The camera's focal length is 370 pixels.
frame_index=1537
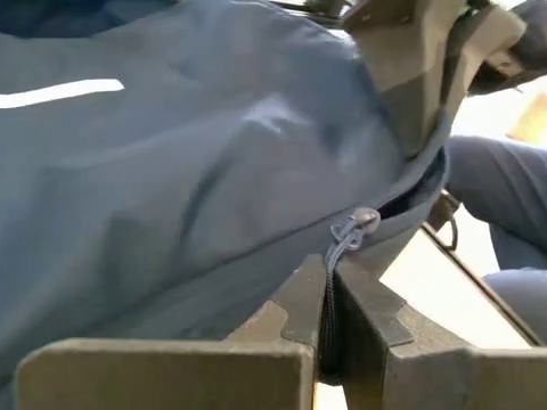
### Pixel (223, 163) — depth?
19.9 centimeters

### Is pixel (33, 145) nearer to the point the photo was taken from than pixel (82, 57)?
yes

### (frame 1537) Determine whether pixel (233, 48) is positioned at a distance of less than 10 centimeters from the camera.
no

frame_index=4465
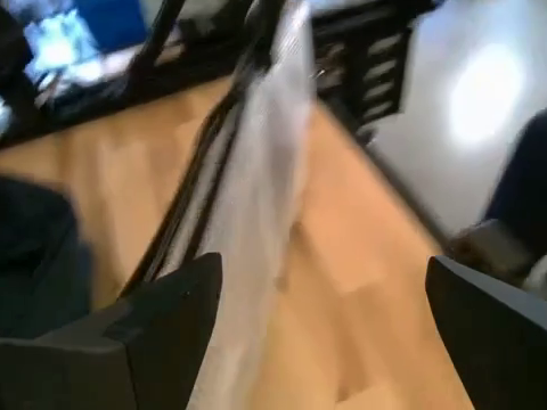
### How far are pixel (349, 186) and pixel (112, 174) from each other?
28.7 centimeters

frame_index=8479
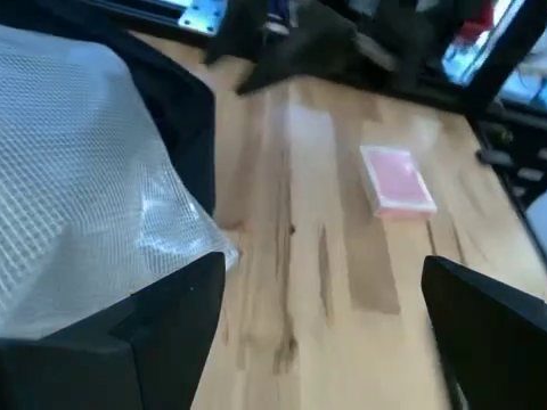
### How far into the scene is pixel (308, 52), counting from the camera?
25.0 centimeters

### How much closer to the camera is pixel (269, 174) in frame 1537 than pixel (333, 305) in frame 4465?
11.3 centimeters

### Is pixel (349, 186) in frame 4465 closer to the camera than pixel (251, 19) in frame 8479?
no

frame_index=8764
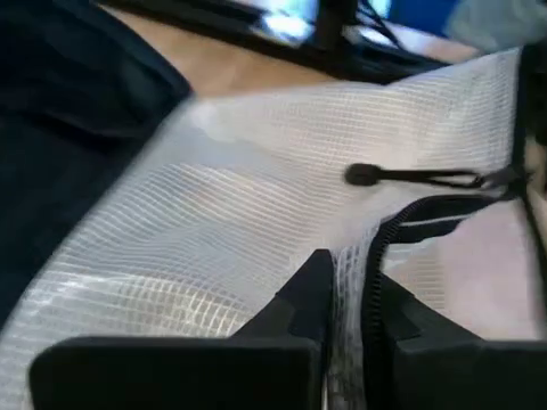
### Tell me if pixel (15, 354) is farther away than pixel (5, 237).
no

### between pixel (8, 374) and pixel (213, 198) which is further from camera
pixel (213, 198)

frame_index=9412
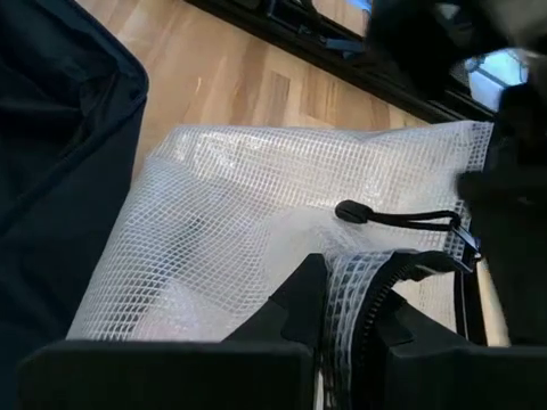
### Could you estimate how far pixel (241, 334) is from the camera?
6.1 centimeters

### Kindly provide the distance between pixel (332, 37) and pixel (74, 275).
40.9 centimeters

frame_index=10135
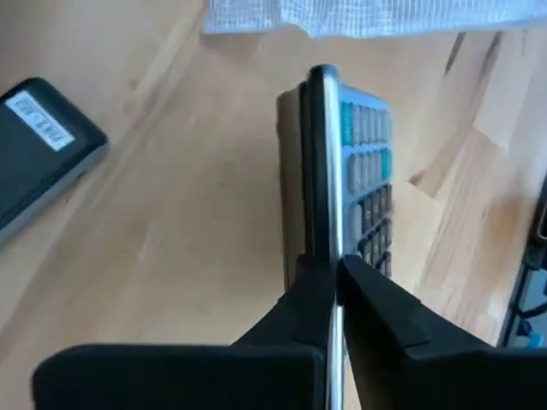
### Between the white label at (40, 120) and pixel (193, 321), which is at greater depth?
pixel (193, 321)

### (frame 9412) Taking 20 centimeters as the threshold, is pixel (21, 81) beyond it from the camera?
yes

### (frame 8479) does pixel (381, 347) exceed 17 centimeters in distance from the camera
yes

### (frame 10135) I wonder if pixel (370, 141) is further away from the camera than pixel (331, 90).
yes

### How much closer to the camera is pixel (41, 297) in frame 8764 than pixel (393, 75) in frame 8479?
4.1 centimeters

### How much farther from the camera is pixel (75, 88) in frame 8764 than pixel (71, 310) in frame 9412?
14.8 centimeters

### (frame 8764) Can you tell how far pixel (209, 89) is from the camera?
40.4 centimeters

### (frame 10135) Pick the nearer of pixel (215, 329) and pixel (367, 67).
pixel (215, 329)

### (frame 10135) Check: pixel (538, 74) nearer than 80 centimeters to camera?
yes

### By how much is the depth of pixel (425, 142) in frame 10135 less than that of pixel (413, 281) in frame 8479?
5.5 centimeters

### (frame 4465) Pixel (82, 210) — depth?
42.9 centimeters

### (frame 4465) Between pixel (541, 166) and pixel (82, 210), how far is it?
70.5 centimeters

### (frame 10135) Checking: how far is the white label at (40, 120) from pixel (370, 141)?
14.0 centimeters

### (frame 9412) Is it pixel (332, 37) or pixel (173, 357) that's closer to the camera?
pixel (173, 357)

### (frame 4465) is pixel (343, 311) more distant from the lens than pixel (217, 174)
yes

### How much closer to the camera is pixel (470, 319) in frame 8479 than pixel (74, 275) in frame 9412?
11.8 centimeters

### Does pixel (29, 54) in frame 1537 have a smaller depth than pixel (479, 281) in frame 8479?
no

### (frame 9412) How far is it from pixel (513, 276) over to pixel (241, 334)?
8.2 centimeters

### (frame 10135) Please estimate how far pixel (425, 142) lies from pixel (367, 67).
7.1 centimeters

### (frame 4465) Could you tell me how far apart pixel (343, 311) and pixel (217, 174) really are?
18.9 centimeters

